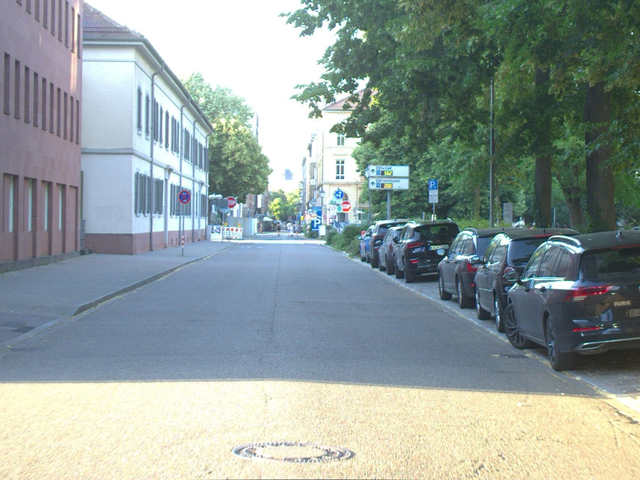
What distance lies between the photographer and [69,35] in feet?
141

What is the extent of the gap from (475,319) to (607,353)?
326 inches

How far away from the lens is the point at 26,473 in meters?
8.16

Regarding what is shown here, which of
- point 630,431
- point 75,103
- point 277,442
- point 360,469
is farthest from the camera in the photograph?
point 75,103

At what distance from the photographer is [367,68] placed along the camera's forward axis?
32.4 m

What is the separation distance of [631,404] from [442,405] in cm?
202

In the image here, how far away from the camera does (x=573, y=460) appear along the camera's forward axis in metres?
9.17

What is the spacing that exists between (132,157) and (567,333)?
1594 inches

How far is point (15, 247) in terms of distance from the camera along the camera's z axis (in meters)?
34.6

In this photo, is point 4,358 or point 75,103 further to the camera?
point 75,103

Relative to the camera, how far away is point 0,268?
1281 inches

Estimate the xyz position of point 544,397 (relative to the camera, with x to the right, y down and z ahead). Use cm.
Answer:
(207, 143, 1264)

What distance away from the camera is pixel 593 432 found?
10579mm

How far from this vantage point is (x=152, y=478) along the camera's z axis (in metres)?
7.95

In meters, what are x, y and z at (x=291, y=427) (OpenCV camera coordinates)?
(-0.20, 1.34, 9.82)

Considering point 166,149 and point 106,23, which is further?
point 166,149

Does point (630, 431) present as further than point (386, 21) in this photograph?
No

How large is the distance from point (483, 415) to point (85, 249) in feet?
124

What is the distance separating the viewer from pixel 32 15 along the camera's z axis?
3635cm

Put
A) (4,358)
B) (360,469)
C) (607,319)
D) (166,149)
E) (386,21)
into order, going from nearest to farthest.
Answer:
(360,469) → (607,319) → (4,358) → (386,21) → (166,149)

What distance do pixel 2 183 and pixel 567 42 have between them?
62.9ft

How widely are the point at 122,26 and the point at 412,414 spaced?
4444 centimetres

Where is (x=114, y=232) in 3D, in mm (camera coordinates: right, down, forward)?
(-8039, -299, 53387)
